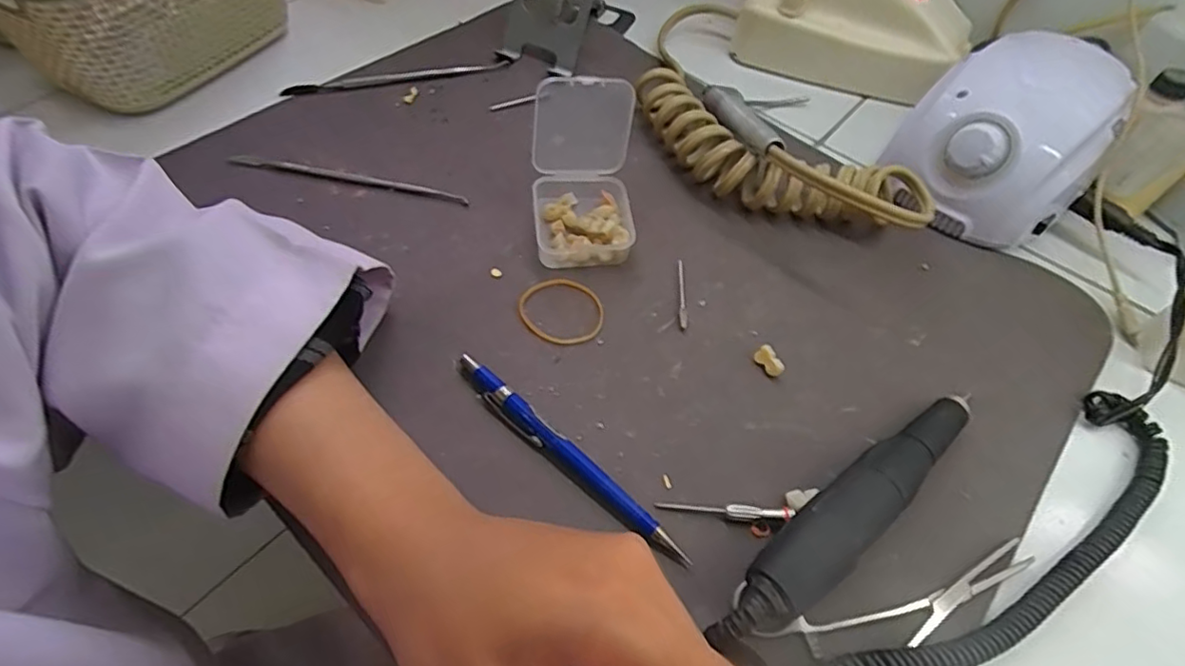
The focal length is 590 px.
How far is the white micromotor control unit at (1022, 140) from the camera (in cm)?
37.2
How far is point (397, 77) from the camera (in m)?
0.42
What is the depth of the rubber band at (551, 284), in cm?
31.7
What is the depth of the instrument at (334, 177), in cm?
35.9
